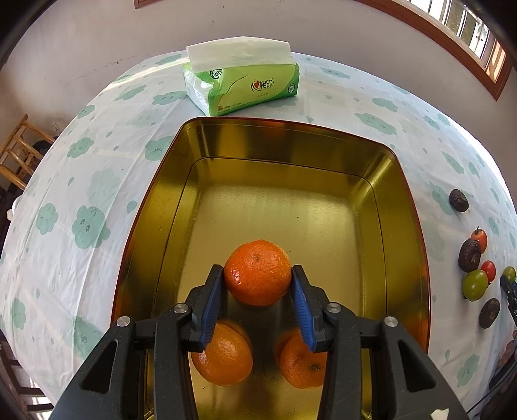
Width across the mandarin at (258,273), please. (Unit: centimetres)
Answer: That'd be about 3.7 centimetres.
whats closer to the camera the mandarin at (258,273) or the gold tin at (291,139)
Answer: The mandarin is closer.
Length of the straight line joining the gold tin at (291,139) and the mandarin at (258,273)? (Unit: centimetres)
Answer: roughly 10.9 centimetres
